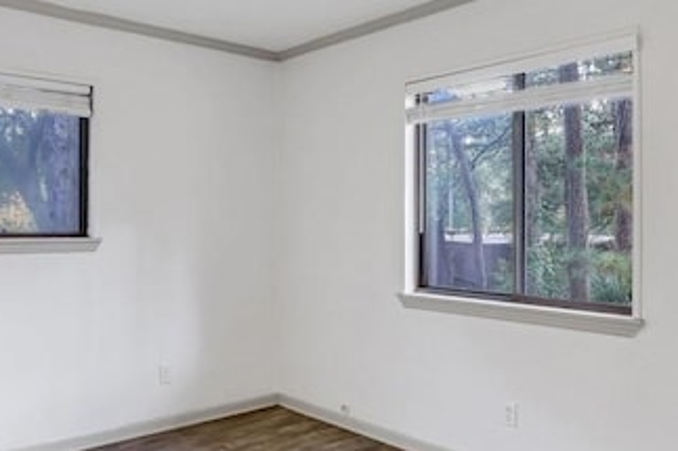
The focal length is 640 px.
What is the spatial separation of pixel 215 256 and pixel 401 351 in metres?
1.33

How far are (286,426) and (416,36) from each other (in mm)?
2447

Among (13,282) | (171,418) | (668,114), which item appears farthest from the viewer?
(171,418)

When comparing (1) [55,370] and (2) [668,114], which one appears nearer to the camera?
(2) [668,114]

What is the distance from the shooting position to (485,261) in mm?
3452

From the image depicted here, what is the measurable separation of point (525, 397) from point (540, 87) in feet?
4.80

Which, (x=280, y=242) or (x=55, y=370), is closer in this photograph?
(x=55, y=370)

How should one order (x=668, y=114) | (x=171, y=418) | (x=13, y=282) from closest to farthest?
1. (x=668, y=114)
2. (x=13, y=282)
3. (x=171, y=418)

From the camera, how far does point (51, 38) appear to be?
3315 mm

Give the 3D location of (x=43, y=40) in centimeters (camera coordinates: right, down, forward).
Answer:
(-160, -100, 328)

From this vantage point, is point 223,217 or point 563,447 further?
point 223,217

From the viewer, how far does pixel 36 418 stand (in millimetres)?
3279

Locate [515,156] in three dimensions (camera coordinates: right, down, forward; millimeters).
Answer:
(868, -350, 3321)

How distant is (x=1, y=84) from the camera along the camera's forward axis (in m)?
3.15

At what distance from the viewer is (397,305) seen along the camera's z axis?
12.2 ft

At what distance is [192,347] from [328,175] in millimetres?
1396

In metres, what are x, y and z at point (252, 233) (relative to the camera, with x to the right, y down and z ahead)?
(-0.60, 0.06, 4.32)

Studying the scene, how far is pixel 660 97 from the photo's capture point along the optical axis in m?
2.72

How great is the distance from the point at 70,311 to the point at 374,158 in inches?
76.7

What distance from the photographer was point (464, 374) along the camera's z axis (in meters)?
3.38

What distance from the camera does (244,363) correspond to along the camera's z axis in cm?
427

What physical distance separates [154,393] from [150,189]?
1230mm

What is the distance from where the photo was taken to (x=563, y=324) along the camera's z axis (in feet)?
9.86
